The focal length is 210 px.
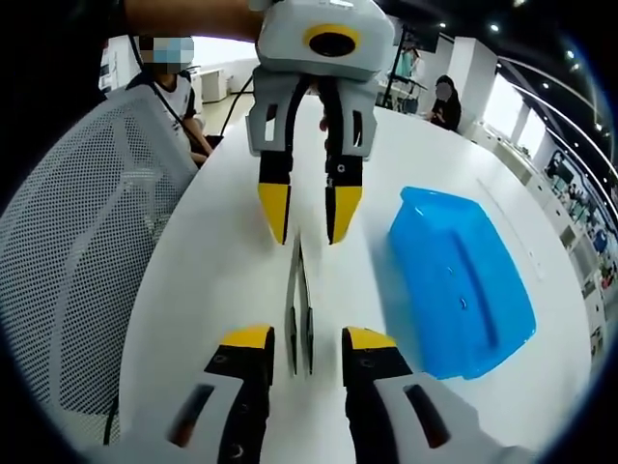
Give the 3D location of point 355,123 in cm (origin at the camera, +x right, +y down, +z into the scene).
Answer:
(3.1, -7.9, 12.5)

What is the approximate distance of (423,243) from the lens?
14.1 cm

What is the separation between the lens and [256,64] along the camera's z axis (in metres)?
2.86

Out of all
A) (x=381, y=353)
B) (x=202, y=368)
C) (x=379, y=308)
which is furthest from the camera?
(x=379, y=308)

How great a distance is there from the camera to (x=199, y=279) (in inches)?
5.71

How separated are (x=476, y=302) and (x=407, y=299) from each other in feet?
0.30

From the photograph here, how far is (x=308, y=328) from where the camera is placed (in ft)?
0.44

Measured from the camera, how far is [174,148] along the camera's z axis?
0.20 m

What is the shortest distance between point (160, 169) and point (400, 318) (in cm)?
30.5

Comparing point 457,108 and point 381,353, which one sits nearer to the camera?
point 381,353

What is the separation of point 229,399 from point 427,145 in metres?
0.58

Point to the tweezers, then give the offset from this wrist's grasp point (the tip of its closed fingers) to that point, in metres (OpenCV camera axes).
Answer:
[309,323], offset (-0.005, 0.000, 0.010)

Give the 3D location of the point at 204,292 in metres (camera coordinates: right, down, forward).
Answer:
(-0.083, 0.044, 0.139)

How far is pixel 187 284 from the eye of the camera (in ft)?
0.46

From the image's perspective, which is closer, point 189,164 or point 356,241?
point 356,241

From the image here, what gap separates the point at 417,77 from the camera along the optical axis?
1609mm

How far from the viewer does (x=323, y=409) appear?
0.315 feet

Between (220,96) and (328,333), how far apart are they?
14.319 ft
